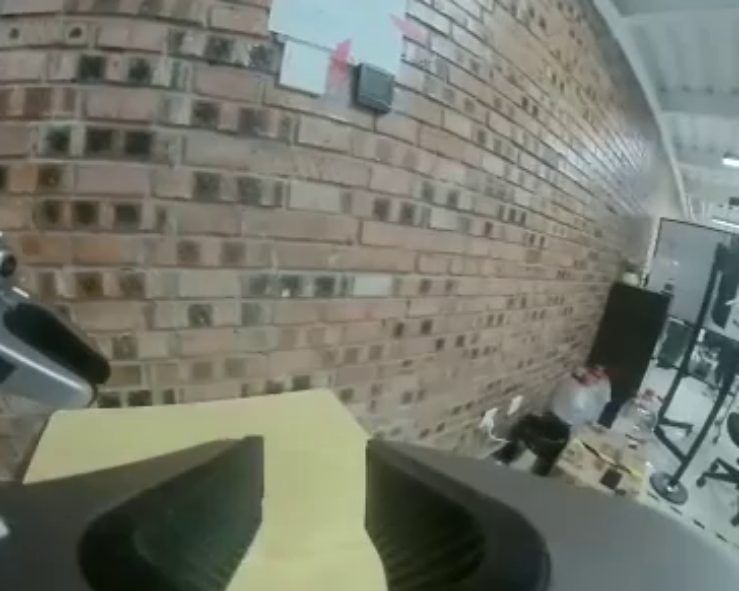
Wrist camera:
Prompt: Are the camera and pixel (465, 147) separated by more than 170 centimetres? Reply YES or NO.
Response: NO

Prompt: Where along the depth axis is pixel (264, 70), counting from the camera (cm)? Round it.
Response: Close to 45 centimetres.

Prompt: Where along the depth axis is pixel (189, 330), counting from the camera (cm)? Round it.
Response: Looks like 51 centimetres.

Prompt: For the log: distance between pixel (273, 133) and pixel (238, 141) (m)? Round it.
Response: Straight line: 0.07 metres.

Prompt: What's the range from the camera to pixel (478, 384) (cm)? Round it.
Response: It's about 117 centimetres away.

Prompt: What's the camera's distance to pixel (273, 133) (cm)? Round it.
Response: Estimated at 50 centimetres.

